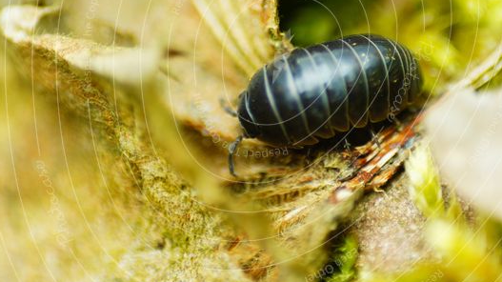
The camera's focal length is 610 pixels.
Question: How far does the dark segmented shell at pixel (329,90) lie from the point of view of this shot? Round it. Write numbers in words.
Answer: Four centimetres

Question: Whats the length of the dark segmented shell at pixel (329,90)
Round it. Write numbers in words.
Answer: One centimetre

